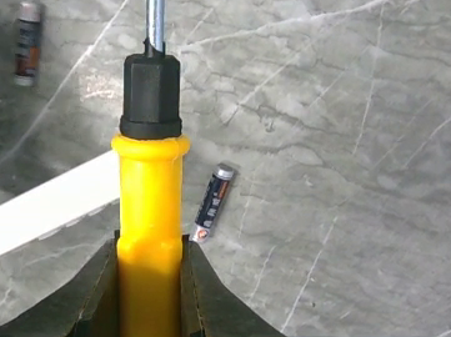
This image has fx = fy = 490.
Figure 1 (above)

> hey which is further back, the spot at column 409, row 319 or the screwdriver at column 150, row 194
In terms of distance to the camera, between the spot at column 409, row 319 and the screwdriver at column 150, row 194 the larger belongs to the spot at column 409, row 319.
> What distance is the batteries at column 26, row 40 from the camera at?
The camera sees the batteries at column 26, row 40 at a depth of 9.8 inches.
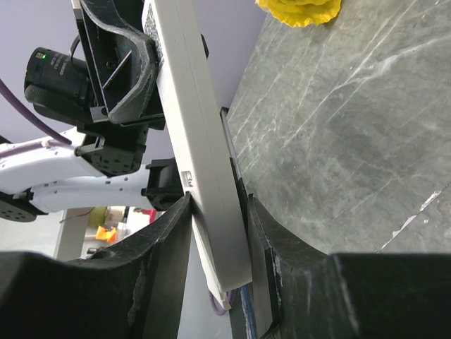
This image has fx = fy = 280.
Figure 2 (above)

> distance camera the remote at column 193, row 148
The remote at column 193, row 148 lies at roughly 4.9 inches from the camera.
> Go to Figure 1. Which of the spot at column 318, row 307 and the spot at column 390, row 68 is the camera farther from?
Comparing the spot at column 318, row 307 with the spot at column 390, row 68, the object at greater depth is the spot at column 318, row 307.
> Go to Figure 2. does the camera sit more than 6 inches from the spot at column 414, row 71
yes
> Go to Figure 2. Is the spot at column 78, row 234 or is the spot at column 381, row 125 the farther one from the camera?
Out of the spot at column 78, row 234 and the spot at column 381, row 125, the one further from the camera is the spot at column 78, row 234.
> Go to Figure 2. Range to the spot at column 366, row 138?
The camera sees the spot at column 366, row 138 at a depth of 9.6 inches.
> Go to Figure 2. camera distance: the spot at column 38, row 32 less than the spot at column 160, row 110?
no
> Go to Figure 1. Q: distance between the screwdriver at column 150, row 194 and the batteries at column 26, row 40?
The batteries at column 26, row 40 lies at a distance from the screwdriver at column 150, row 194 of about 6.8 inches.
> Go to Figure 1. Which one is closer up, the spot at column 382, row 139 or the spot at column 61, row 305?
From the camera's viewpoint, the closer of the spot at column 382, row 139 and the spot at column 61, row 305 is the spot at column 61, row 305.
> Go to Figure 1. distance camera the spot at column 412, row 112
The camera is separated from the spot at column 412, row 112 by 9.1 inches.
